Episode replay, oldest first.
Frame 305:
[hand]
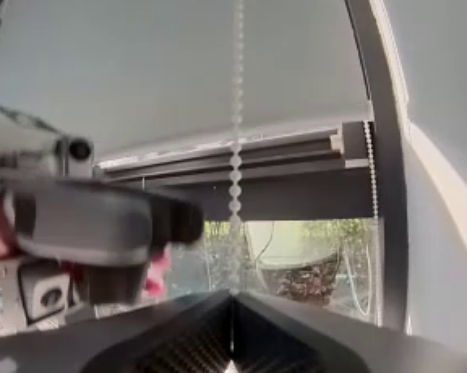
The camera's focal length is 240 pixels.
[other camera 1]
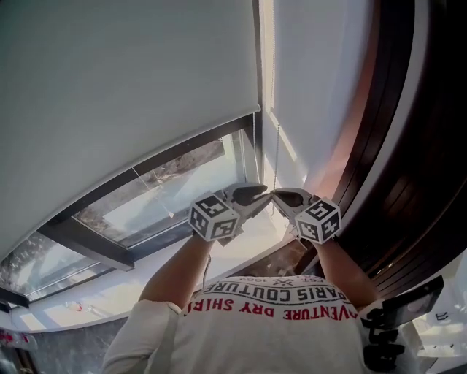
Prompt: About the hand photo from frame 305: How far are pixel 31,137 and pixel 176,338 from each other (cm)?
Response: 15.8

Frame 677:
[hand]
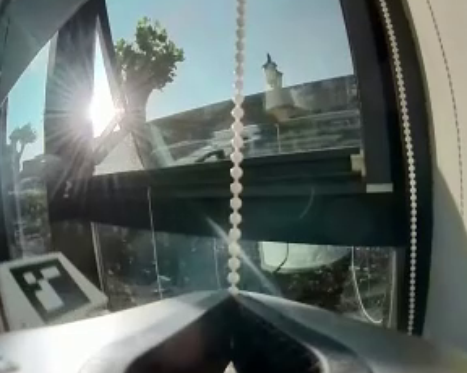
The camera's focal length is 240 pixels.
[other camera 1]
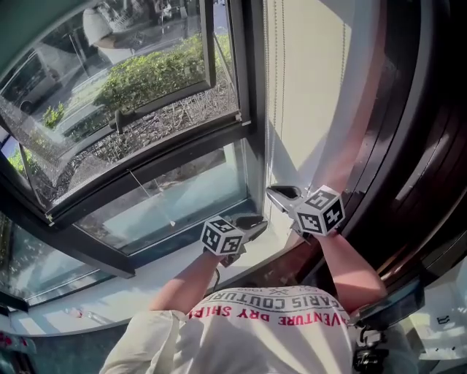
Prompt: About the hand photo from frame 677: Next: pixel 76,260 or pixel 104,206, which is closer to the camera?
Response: pixel 104,206

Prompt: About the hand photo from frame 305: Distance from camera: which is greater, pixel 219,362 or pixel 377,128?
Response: pixel 377,128

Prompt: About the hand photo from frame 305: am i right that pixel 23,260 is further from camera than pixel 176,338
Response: Yes

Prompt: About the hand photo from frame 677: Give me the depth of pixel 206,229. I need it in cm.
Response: 43.4

